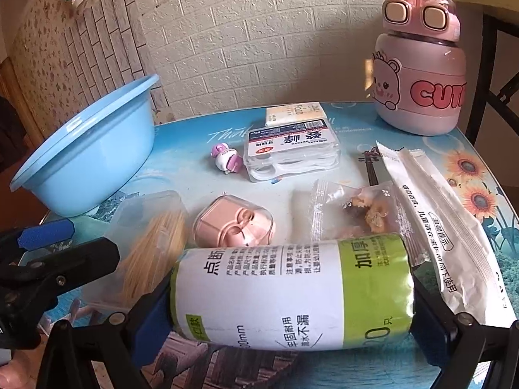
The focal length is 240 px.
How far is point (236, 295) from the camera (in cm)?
7.9
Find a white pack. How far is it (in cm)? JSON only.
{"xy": [295, 113], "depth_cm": 23.4}
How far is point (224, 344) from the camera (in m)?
0.08
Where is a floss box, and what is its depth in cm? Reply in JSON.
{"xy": [293, 153], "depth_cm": 18.2}
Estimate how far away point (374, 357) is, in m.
0.09
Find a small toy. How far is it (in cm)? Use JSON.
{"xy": [226, 157], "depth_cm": 20.2}
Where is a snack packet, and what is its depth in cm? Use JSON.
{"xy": [359, 211], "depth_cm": 15.1}
